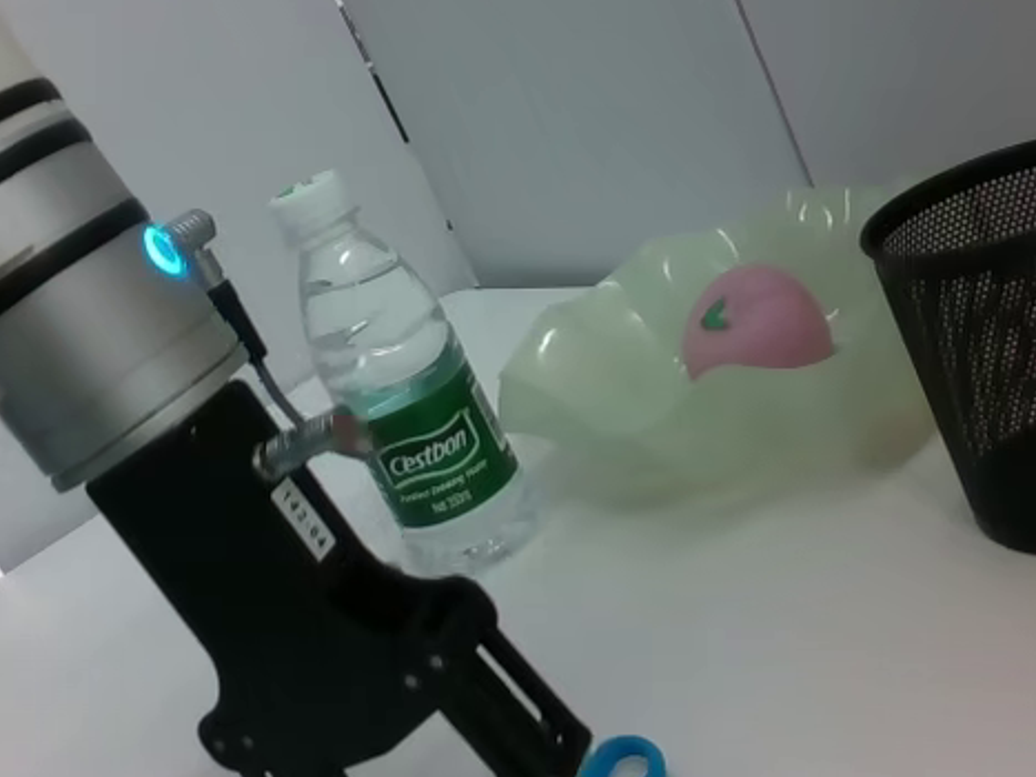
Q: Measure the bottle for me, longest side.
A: 179 millimeters
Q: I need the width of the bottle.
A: 55 millimeters
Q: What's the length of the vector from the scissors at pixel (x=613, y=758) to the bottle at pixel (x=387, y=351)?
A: 198 millimeters
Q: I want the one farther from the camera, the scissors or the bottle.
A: the bottle
